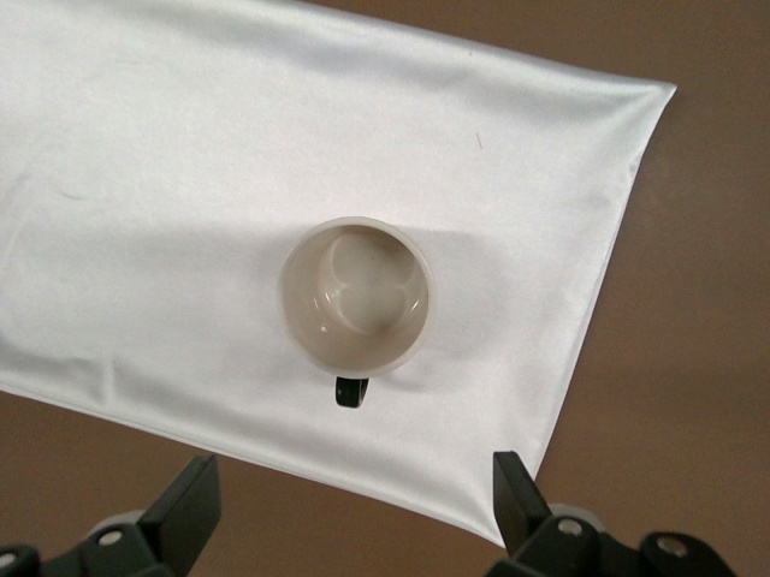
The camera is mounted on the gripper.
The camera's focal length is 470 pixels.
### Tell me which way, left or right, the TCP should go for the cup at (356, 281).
left

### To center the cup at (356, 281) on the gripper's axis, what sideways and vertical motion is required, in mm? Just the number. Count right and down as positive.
[-11, -44]

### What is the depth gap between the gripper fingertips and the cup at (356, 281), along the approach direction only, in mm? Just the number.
196

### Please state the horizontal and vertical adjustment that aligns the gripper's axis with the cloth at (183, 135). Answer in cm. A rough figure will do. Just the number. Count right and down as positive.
[-14, -16]

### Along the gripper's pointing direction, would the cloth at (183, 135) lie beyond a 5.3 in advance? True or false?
true

